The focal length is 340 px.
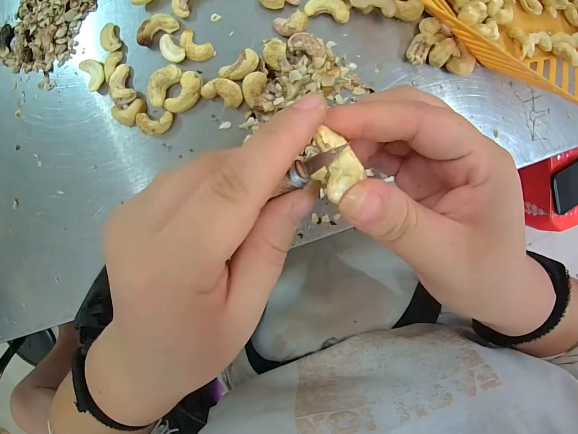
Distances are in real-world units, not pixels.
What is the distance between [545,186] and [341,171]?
53.8 cm

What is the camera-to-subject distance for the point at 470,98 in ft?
0.660

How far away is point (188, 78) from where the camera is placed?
185 millimetres

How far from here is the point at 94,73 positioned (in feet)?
0.611

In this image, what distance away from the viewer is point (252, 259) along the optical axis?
0.398 ft

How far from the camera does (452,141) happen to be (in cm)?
10.6

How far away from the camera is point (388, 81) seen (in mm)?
198

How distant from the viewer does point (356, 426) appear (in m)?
0.146

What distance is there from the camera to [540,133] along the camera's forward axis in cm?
20.7

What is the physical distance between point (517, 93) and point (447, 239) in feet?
0.573

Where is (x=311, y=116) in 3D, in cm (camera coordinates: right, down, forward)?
(0.7, -3.1, 10.3)

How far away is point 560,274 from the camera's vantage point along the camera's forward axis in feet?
0.524

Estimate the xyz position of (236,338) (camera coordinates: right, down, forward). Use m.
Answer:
(-0.021, 0.046, 0.123)

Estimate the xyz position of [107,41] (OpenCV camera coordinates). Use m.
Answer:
(-0.122, -0.114, 0.179)
